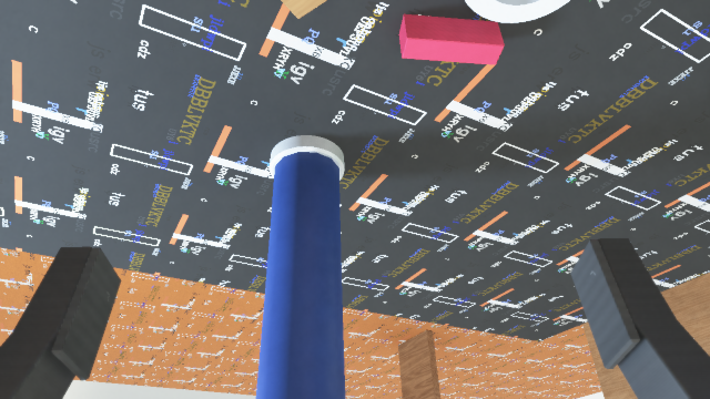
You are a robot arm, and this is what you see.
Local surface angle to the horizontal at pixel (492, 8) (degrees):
0
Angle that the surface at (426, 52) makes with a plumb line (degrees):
90
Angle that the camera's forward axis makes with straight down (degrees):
56
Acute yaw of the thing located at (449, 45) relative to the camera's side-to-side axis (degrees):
7
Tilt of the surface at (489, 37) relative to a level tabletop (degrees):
90
